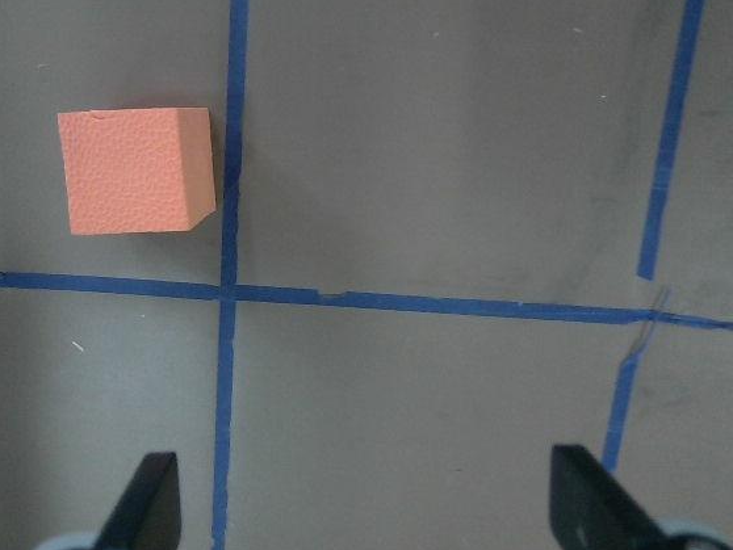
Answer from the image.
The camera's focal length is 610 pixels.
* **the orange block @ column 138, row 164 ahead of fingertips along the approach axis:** 13.8 centimeters.
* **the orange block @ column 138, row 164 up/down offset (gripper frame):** Up: 8.1 centimeters.
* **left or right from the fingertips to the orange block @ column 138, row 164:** Left.
